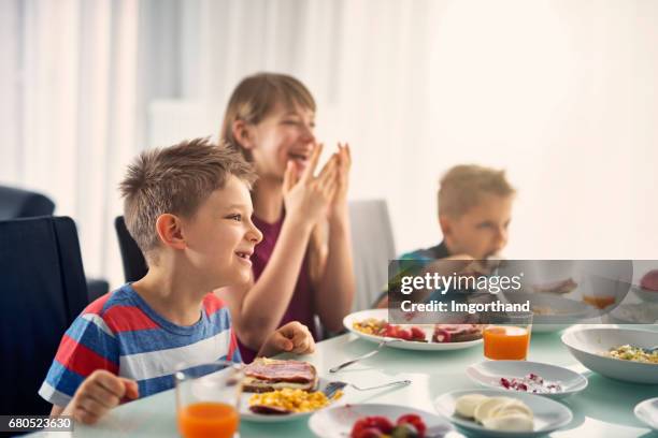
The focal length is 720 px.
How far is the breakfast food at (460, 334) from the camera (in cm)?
136.2
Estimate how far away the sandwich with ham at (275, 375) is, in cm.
106.0
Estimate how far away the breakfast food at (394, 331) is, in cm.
139.3
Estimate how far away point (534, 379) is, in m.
1.17
